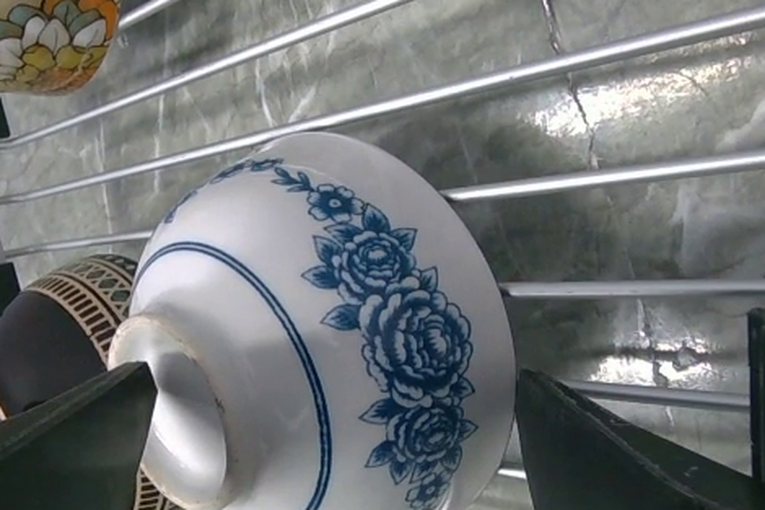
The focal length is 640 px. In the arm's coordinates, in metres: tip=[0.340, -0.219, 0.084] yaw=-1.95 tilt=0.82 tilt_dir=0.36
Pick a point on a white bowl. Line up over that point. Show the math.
White bowl: at (318, 325)
Spot straight below the gripper: (332, 381)
Gap right in the image ~ 0.006 m, after correcting for the viewing angle (in raw pixels, the point is left of the landing spot)
Gap up in the image ~ 0.018 m
Image right, in the arm's axes = (cos(yaw), sin(yaw)) = (cos(-1.95), sin(-1.95)) = (-0.370, -0.929)
Image up, in the arm's axes = (-sin(yaw), cos(yaw)) = (0.929, -0.370)
Move = gap right * image right + gap up * image up = 0.006 * (-0.370, -0.929) + 0.018 * (0.929, -0.370) = (0.015, -0.012) m
Goal = tip + move = (0.340, -0.219) + (0.015, -0.012) = (0.355, -0.231) m
Distance to move = sqrt(0.015**2 + (-0.012)**2) = 0.019 m
Lined up already (within 0.02 m)? 0.019 < 0.02, so yes
